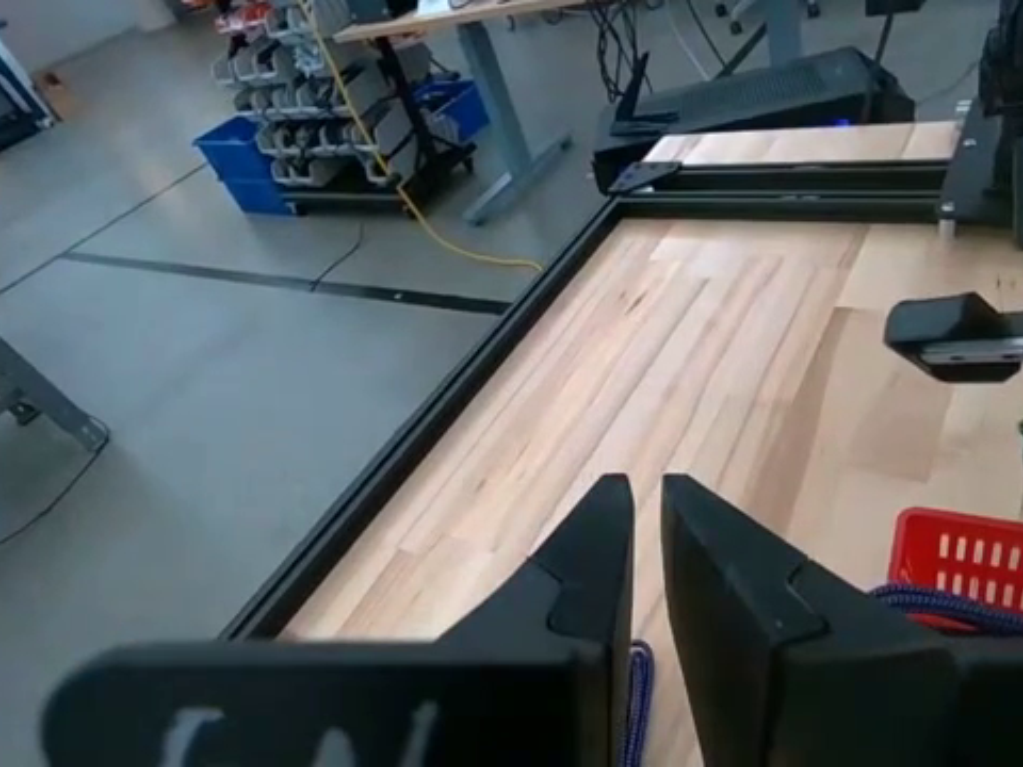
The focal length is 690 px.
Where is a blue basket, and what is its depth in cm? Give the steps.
Pixel: (224, 145)
Endpoints: (221, 127), (251, 180)
Size in the image = √((251 − 221)² + (180 − 127)²) = 61 px
Real size ≈ 32.6 cm
Depth = focal length × real size / size in the image = 690 × 32.6 / 61 = 368.8 cm
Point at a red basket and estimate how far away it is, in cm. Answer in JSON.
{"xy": [1015, 565], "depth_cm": 30.5}
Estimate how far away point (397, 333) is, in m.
2.432
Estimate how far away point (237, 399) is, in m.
2.380
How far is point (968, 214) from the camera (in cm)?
53.2
